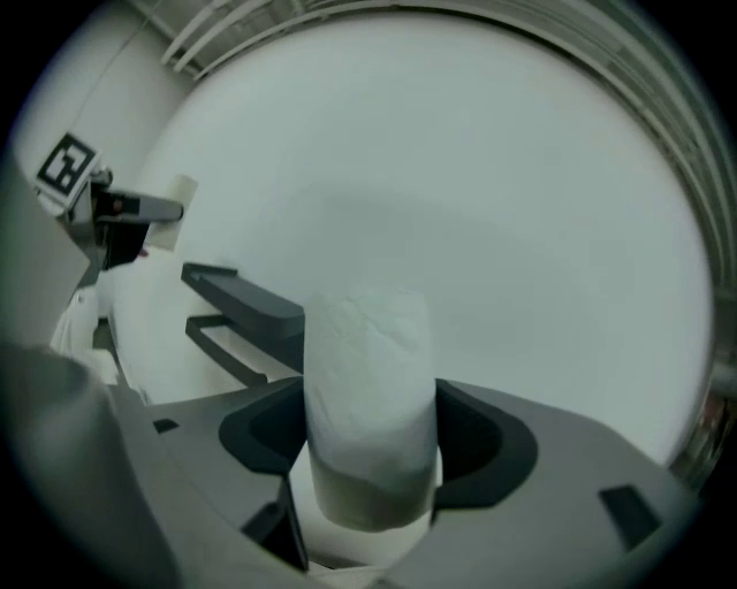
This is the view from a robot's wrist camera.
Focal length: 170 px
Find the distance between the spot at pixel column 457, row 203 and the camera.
~175 mm
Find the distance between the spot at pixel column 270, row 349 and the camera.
~211 mm
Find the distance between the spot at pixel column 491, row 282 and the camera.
~167 mm
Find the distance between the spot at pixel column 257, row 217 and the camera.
~228 mm
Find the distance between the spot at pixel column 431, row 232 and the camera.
~181 mm
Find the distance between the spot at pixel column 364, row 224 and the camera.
~195 mm
